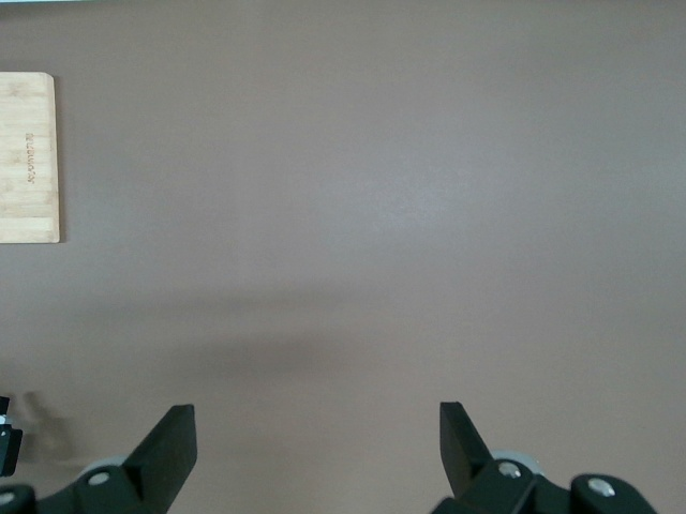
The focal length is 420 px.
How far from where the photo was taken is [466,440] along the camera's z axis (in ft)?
0.39

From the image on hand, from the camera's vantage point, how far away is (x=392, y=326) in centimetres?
61.0

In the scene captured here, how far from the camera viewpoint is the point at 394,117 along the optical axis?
0.59 m

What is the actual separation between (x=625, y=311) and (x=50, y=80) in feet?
2.94

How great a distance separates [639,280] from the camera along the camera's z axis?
0.61m

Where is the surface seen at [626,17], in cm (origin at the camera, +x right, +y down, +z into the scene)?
(40.0, -34.4, 58.7)

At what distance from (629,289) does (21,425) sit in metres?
0.93

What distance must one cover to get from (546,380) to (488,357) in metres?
0.10

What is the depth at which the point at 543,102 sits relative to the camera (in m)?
0.59

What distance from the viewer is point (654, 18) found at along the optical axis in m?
0.59

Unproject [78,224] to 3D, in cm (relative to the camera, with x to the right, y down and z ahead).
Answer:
(-39.0, -5.0, 60.2)

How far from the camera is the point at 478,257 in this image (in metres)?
0.60

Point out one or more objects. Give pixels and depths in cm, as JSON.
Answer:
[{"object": "board", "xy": [27, 157], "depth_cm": 57.9}]

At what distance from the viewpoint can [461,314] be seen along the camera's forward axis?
609 millimetres

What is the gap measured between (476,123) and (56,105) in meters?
0.61
